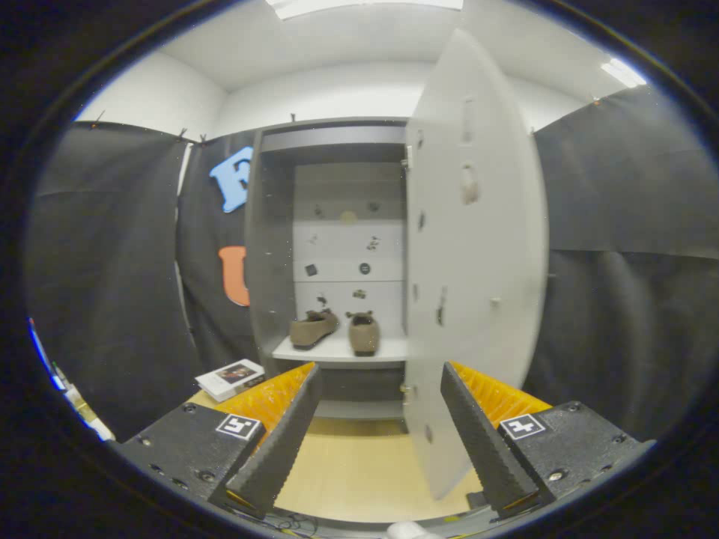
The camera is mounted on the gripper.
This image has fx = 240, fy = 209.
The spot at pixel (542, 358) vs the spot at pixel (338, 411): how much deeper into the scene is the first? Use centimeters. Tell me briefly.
Something like 29.7 cm.
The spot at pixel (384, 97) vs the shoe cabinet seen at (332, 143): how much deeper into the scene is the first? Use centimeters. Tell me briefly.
Something like 53.2 cm.
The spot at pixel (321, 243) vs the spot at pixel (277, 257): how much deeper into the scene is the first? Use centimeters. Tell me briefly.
Something like 13.2 cm.
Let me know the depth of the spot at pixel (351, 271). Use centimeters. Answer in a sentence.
The camera is 78.0 cm from the spot at pixel (351, 271).
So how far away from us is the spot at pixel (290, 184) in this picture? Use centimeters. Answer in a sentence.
The spot at pixel (290, 184) sits about 73.5 cm away.
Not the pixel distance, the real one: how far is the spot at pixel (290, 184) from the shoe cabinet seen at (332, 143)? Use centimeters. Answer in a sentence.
My estimate is 27.4 cm.
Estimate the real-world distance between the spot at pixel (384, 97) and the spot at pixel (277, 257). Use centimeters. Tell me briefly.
Approximately 123.8 cm.
